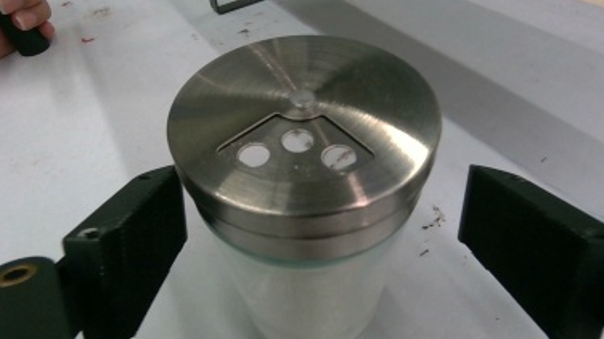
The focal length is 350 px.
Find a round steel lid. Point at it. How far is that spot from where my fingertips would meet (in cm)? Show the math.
Where the fingertips would meet: at (317, 183), depth ≈ 11.2 cm
Round steel lid: at (304, 121), depth ≈ 5.3 cm
Ahead = object depth − fingertip depth = 5.3 − 11.2 = -5.9 cm
Right of the fingertips ≈ -0.7 cm
Down from the fingertips ≈ -1.3 cm
Straight-line distance = √(ahead² + right² + down²) = √((-5.9)² + (-0.7)² + (-1.3)²) = 6.1 cm
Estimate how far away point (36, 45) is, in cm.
28.5
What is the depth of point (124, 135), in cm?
21.3
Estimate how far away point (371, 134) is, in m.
0.057
